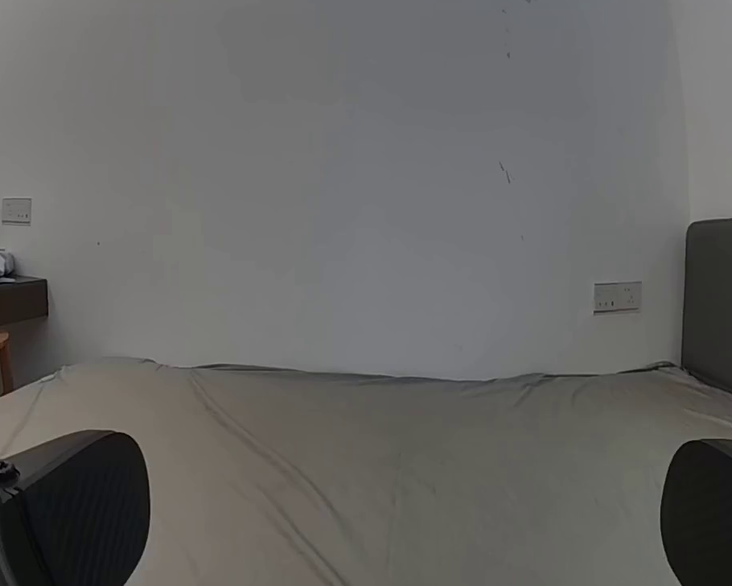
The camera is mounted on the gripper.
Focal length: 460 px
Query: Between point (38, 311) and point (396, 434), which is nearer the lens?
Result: Should be point (396, 434).
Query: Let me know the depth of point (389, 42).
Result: It's about 1.30 m away.
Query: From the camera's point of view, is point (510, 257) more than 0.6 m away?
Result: yep
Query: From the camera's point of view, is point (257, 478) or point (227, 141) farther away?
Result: My answer is point (227, 141).
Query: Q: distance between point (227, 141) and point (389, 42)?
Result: I get 0.61 m.
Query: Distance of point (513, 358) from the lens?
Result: The camera is 1.39 m from point (513, 358).
